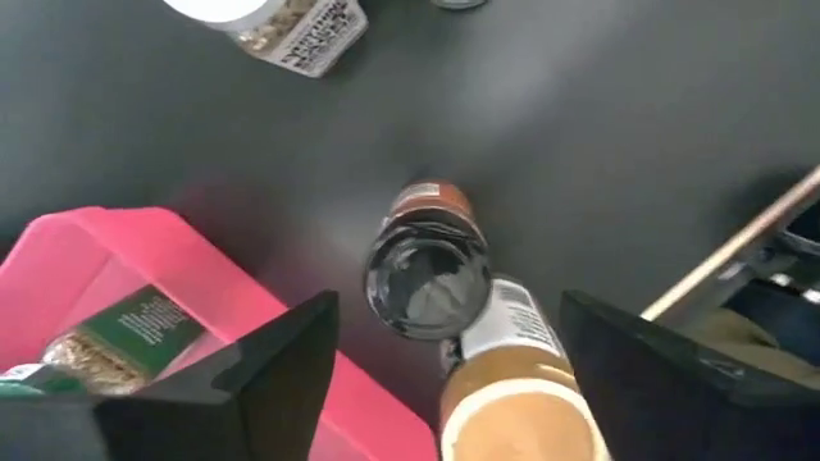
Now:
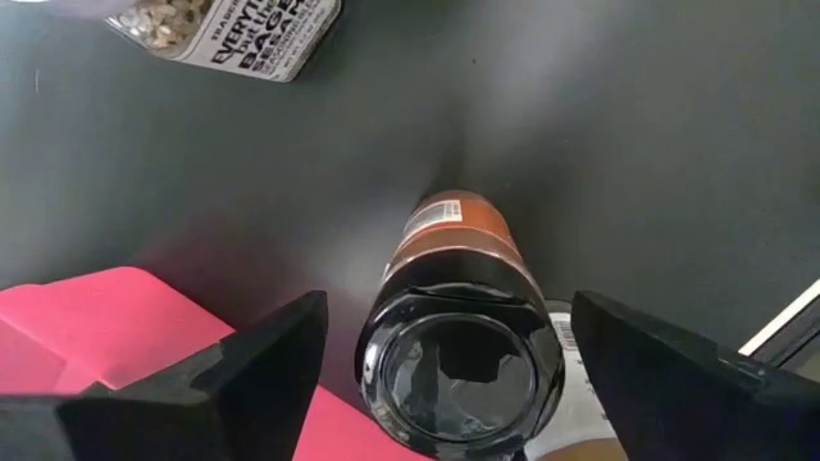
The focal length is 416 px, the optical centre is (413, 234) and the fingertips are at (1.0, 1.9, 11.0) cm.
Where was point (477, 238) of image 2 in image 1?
[449, 205]
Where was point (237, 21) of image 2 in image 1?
[304, 36]
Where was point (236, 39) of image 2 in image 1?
[299, 47]
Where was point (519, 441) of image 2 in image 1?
[462, 324]
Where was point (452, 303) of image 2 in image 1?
[429, 234]
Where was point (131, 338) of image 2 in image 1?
[170, 259]
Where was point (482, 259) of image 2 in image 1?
[451, 215]
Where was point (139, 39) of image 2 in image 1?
[241, 43]
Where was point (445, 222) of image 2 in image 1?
[426, 196]
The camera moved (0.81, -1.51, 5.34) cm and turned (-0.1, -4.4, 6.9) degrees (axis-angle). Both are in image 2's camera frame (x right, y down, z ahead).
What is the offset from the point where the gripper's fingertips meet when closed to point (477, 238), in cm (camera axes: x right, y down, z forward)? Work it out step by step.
Same point in image 1: (449, 205)
Lens distortion: small
Without the rotation = (449, 205) rotated by (0.1, 4.4, -6.9) degrees = (478, 198)
Disparity in y = 198 - 238 = -40 px
Pixels from centre = 198 - 234 = -36 px
Depth = (focal length * move down - pixels from centre * move ahead) / disparity = (416 * (-1.51) - (-36) * 5.34) / (-40) = (-628.16 - (-192.24)) / (-40) = -435.92 / (-40) = 10.9 cm
Right of the camera = (x - centre x) * depth / focal length = (477 - 413) * 10.9 / 416 = 1.7 cm
Down from the camera = (y - centre y) * depth / focal length = (238 - 234) * 10.9 / 416 = 0.1 cm
From the fingertips = (right, down, depth) - fingertips = (1.7, 0.1, 10.9) - (1.0, 1.9, 11.0) = (0.7, -1.8, -0.1) cm
Between the fingers? maybe
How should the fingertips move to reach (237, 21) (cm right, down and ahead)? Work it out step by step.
Same point in image 1: (304, 36)
Lens distortion: small
Without the rotation = (304, 36) rotated by (0.1, 4.4, -6.9) degrees = (315, 51)
Disparity in x = 315 - 237 = 78 px
Pixels from centre = 315 - 413 = -98 px
Depth = (focal length * move right - pixels from centre * move ahead) / disparity = (416 * 0.81 - (-98) * 5.34) / 78 = (336.96 - (-523.32)) / 78 = 860.28 / 78 = 11.0 cm
Right of the camera = (x - centre x) * depth / focal length = (237 - 413) * 11.0 / 416 = -4.7 cm
Down from the camera = (y - centre y) * depth / focal length = (21 - 234) * 11.0 / 416 = -5.6 cm
From the fingertips = (right, down, depth) - fingertips = (-4.7, -5.6, 11.0) - (1.0, 1.9, 11.0) = (-5.7, -7.5, 0.0) cm
Between the fingers? no
